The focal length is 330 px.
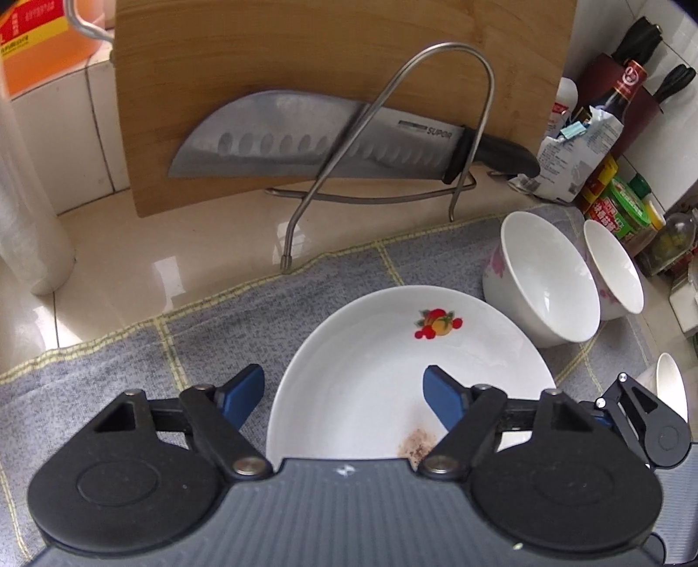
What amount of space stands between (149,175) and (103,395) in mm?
115

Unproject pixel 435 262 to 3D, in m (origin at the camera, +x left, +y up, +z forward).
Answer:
(-0.069, 0.023, 0.240)

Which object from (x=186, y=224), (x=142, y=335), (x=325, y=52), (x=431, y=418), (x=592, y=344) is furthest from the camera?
(x=592, y=344)

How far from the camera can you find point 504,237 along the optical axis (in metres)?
0.212

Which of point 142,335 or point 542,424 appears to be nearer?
point 542,424

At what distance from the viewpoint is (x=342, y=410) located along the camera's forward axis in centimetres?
16.2

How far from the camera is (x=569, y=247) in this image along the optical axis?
22.8cm

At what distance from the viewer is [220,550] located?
0.037 meters

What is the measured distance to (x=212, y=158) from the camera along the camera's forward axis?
0.131m

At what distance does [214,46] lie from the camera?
0.097m

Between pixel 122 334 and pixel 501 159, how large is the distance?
28.9 centimetres

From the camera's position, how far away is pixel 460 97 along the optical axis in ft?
0.581

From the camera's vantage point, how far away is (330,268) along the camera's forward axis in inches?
8.19

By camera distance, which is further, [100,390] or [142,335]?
[142,335]

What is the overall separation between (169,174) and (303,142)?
6.7 cm

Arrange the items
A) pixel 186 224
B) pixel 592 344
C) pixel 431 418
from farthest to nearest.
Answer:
pixel 592 344, pixel 186 224, pixel 431 418

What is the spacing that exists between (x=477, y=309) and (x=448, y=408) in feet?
0.329

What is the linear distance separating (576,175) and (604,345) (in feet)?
0.701

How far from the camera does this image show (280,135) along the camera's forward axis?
0.140m

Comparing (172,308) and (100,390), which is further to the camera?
(172,308)

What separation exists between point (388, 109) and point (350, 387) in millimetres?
151

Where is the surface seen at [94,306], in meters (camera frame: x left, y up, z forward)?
(0.153, -0.008, 0.156)

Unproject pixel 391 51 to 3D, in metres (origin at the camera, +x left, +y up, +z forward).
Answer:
(-0.025, 0.128, 0.136)
